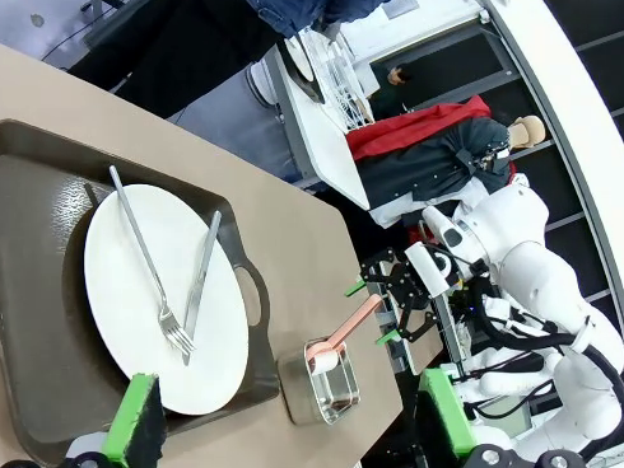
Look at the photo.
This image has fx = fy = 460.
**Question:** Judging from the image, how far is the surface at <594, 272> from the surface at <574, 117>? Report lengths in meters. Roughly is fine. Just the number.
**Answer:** 1.59

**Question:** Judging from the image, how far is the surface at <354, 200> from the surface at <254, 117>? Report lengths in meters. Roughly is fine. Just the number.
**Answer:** 1.63

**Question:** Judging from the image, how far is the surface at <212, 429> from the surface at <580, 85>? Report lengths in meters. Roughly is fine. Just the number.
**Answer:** 5.00

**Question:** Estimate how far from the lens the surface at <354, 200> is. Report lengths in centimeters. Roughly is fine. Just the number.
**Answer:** 168

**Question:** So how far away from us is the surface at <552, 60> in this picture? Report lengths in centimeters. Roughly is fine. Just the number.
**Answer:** 425

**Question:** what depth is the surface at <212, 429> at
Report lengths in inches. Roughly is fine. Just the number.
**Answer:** 19

